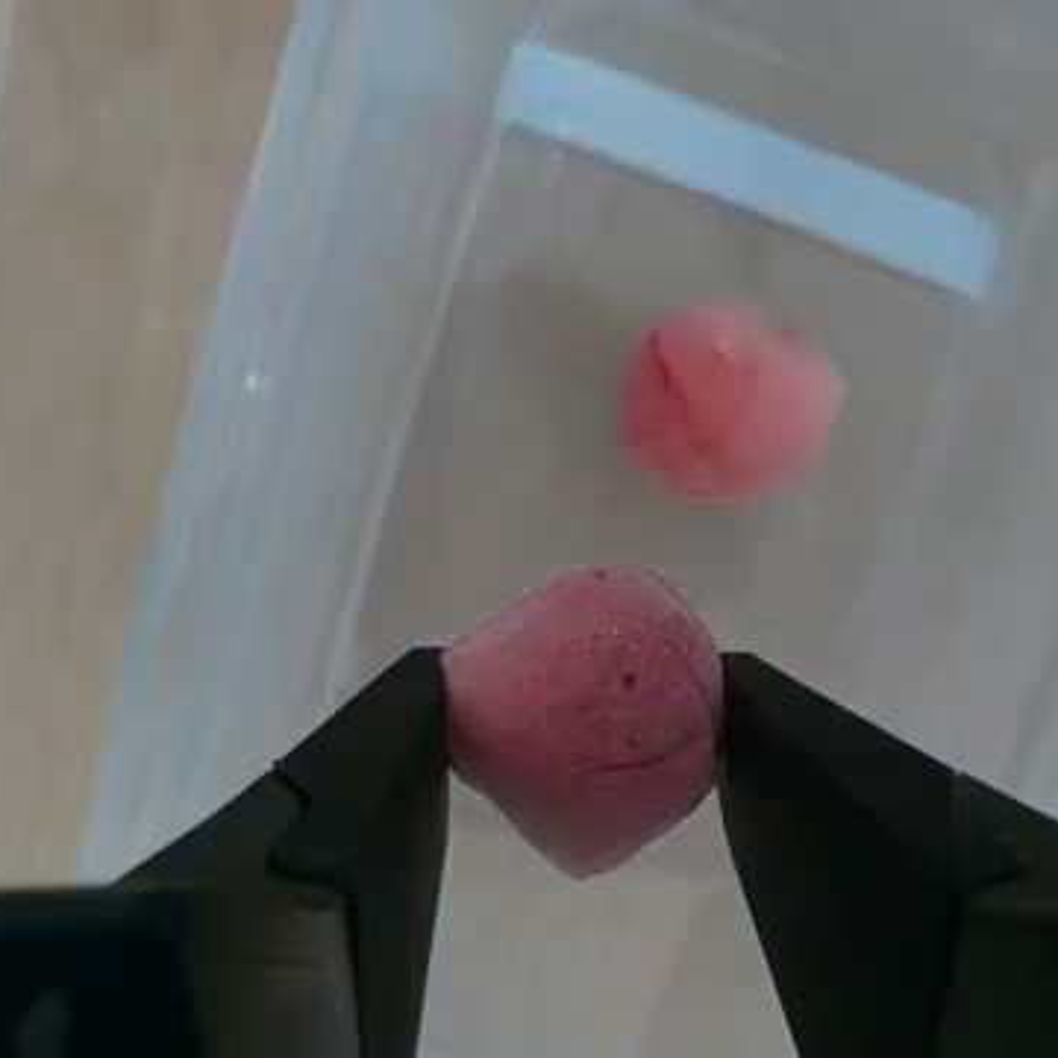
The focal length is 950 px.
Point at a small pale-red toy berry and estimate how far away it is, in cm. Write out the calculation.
Position in the image: (583, 715)
Edge pixels: (483, 791), (710, 633)
Span in pixels = √((710 − 483)² + (791 − 633)²) = 277 px
True span ≈ 2.8 cm
Distance = focal length × true span ÷ span in pixels = 950 × 2.8 ÷ 277 = 9.6 cm
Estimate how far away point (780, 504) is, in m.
0.156
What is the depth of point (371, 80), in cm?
13.9
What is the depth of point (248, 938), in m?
0.043
